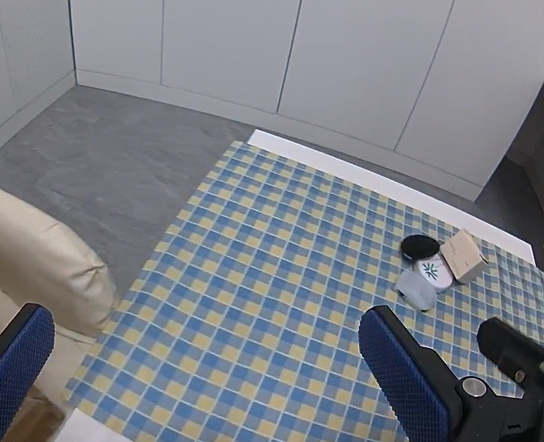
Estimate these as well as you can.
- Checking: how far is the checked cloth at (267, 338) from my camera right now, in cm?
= 34.3
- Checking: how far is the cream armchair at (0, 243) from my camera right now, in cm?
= 27.9
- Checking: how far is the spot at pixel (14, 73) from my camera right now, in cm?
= 96.1
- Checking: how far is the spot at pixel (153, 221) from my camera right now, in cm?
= 98.1
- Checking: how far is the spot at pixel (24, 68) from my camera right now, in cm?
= 100.4
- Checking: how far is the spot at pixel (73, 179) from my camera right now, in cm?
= 101.1
